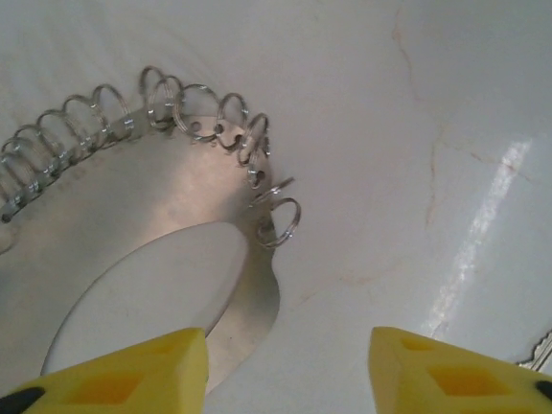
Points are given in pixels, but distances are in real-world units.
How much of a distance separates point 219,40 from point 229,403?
16.0cm

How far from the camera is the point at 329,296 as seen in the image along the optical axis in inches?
6.58

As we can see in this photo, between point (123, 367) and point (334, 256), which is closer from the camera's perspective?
point (123, 367)

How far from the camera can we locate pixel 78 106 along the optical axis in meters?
0.161

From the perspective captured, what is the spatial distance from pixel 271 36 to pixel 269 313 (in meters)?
0.120

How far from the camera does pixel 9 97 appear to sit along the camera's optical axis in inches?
6.35

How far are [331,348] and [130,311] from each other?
0.091 metres

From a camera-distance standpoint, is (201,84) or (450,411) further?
(201,84)

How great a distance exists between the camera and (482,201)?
164 millimetres

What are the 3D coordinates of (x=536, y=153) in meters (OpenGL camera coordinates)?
(0.115, 0.023, -0.162)

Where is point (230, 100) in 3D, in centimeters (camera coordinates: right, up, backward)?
(-1.9, 4.6, -16.1)

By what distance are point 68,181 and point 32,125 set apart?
2.9 cm

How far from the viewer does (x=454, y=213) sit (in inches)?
6.47

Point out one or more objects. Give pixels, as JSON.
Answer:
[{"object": "keyring", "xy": [110, 208]}]

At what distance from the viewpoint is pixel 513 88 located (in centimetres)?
16.0

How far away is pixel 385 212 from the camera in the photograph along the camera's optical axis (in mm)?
164

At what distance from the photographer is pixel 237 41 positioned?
0.523 ft
